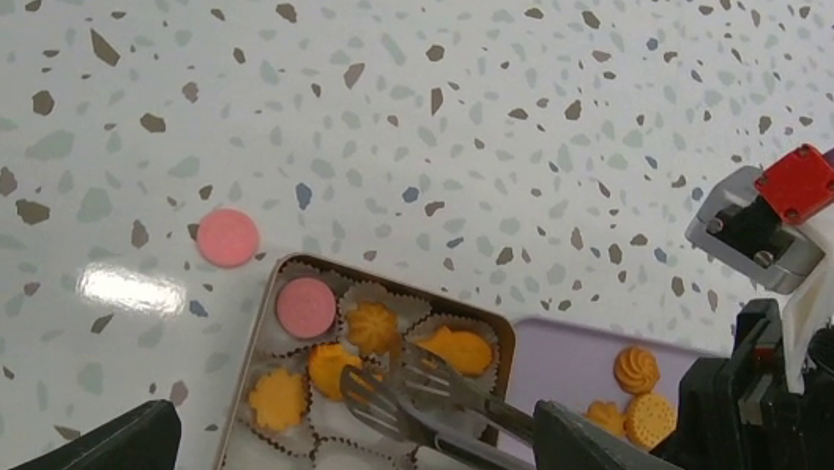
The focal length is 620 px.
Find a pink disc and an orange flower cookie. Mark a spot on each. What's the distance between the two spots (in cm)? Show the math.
Pink disc: at (227, 234), depth ≈ 45.9 cm
Orange flower cookie: at (637, 374), depth ≈ 52.6 cm
Offset in the image plane ≈ 35.2 cm
Depth offset = 52.6 - 45.9 = 6.7 cm
Straight-line distance = √(offset in the image plane² + depth offset²) = √(35.2² + 6.7²) = 35.8 cm
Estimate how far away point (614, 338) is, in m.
0.537
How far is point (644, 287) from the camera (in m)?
0.558
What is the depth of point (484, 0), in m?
0.562
